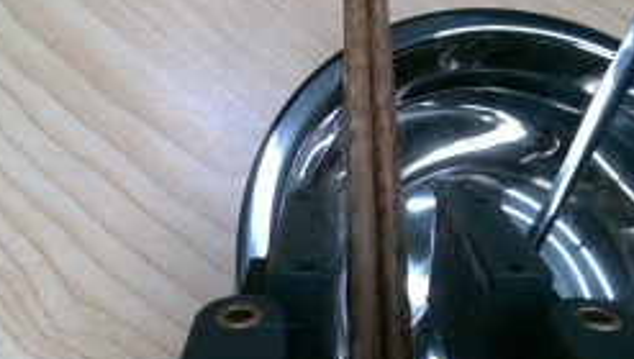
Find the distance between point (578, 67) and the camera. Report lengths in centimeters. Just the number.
14.8
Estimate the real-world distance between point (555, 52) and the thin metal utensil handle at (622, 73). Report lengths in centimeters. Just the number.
1.8
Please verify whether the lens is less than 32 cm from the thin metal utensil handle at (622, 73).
Yes
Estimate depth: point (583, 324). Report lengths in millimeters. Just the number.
66
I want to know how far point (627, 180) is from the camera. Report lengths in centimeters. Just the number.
15.3
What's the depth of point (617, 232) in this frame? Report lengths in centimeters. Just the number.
15.8
